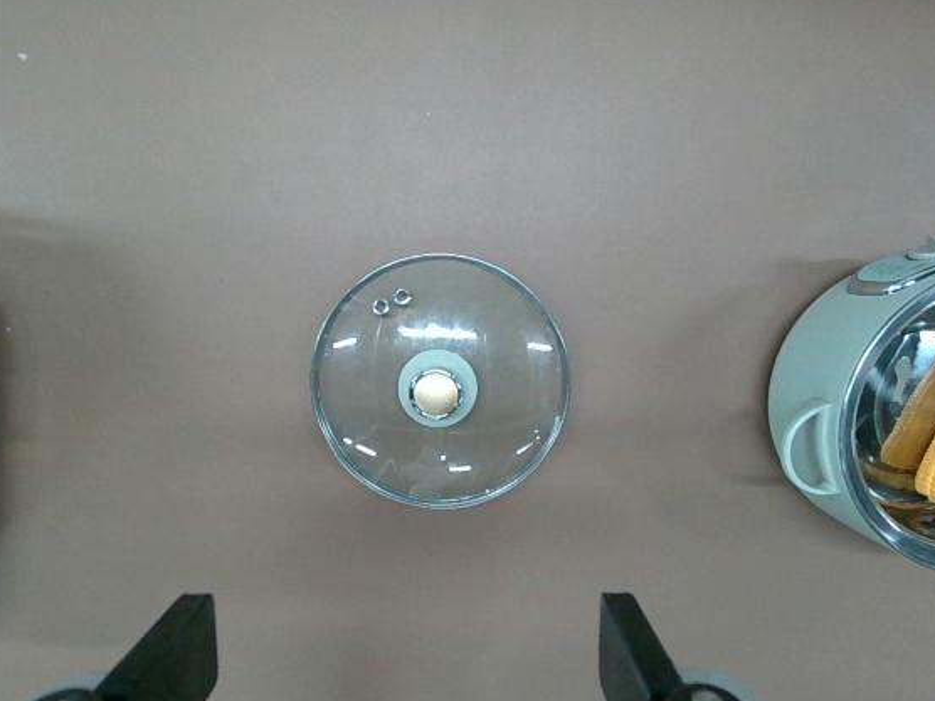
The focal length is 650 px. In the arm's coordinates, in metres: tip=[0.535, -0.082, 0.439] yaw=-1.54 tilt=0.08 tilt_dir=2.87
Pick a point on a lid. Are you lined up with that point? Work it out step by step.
Lid: at (439, 372)
Where the gripper would land: (450, 354)
Gap right in the image ≈ -0.009 m
Gap up in the image ≈ -0.013 m
Image right, in the arm's axes = (cos(yaw), sin(yaw)) = (cos(-1.54), sin(-1.54)) = (0.031, -1.000)
Image up, in the arm's axes = (-sin(yaw), cos(yaw)) = (1.000, 0.031)
Move = gap right · image right + gap up · image up = -0.009 · (0.031, -1.000) + (-0.013) · (1.000, 0.031) = (-0.013, 0.009) m
Goal = tip + move = (0.535, -0.082) + (-0.013, 0.009) = (0.522, -0.073) m
Length of the move = √((-0.013)² + 0.009²) = 0.016 m
Lined up (within 0.02 m)? 0.016 < 0.02, so yes
